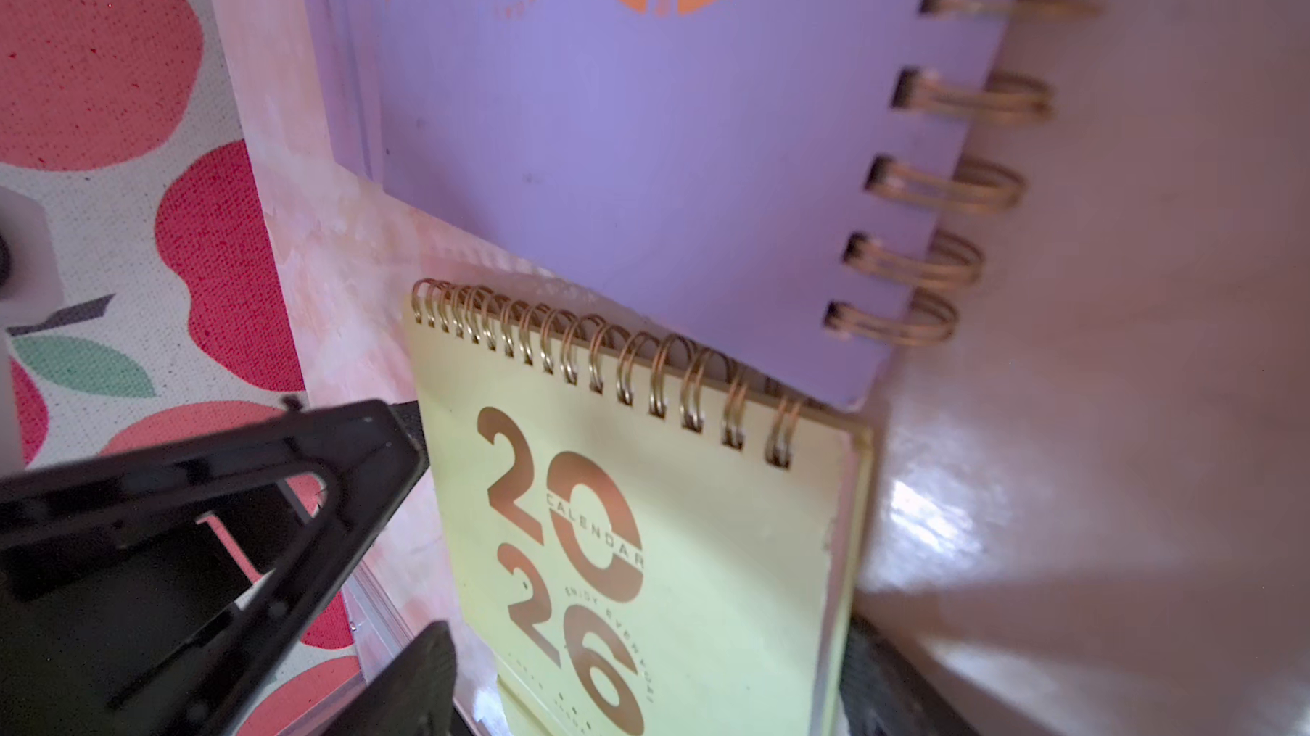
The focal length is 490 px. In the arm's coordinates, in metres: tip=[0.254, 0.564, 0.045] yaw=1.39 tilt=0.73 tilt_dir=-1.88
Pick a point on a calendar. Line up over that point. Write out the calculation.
Calendar: at (658, 555)
Going straight down, the gripper lands at: (690, 604)
Error right in the picture ≈ -0.009 m
Error up in the picture ≈ 0.008 m
Picture right, in the arm's axes = (cos(yaw), sin(yaw)) = (cos(1.39), sin(1.39)) = (0.180, 0.984)
Picture up, in the arm's axes = (-sin(yaw), cos(yaw)) = (-0.984, 0.180)
Move = error right × picture right + error up × picture up = -0.009 × (0.180, 0.984) + 0.008 × (-0.984, 0.180) = (-0.009, -0.007) m
Goal = tip + move = (0.254, 0.564) + (-0.009, -0.007) = (0.245, 0.557) m
Distance to move = √((-0.009)² + (-0.007)²) = 0.011 m
Lined up before the move (within 0.02 m)? 0.011 < 0.02, so yes
